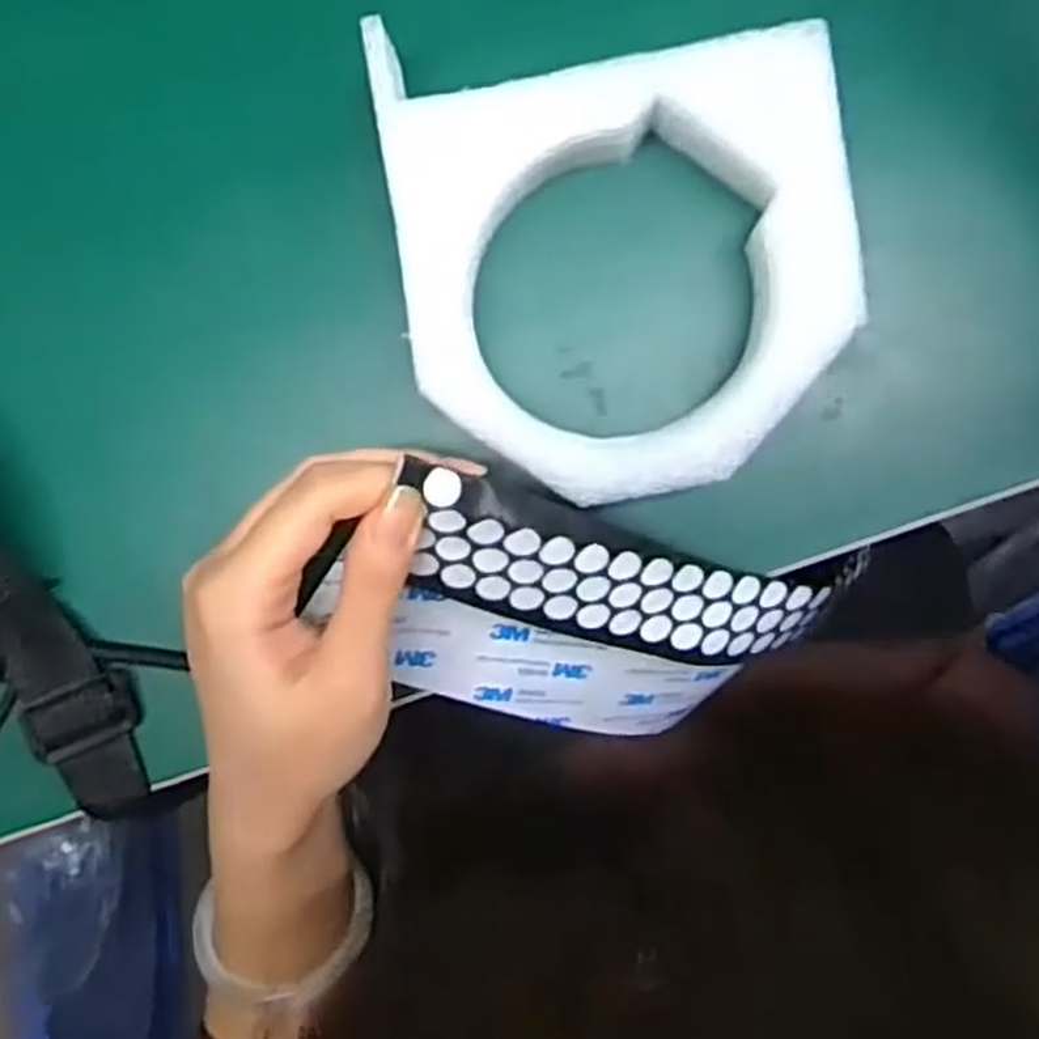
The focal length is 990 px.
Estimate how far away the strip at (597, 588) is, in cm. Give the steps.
Edge pixels: (396, 475), (860, 575)
True span ≈ 14.6 cm
Span in the image = √((860 − 396)² + (575 − 475)²) = 475 px
Distance = focal length × true span ÷ span in the image = 990 × 14.6 ÷ 475 = 30.4 cm
